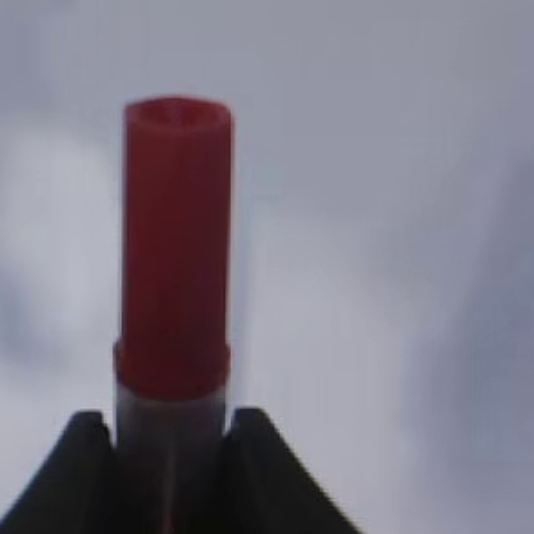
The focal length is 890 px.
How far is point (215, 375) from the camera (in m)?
0.11
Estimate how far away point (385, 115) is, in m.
0.19
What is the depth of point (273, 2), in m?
0.18
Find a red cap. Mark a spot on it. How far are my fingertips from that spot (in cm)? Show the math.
Where the fingertips would meet: at (162, 437), depth ~ 12.1 cm
Red cap: at (173, 356), depth ~ 10.4 cm
Ahead = object depth - fingertip depth = 10.4 - 12.1 = -1.7 cm
Right of the fingertips ~ 0.1 cm
Down from the fingertips ~ -1.3 cm
Distance = sqrt(ahead**2 + right**2 + down**2) = sqrt((-1.7)**2 + 0.1**2 + (-1.3)**2) = 2.1 cm
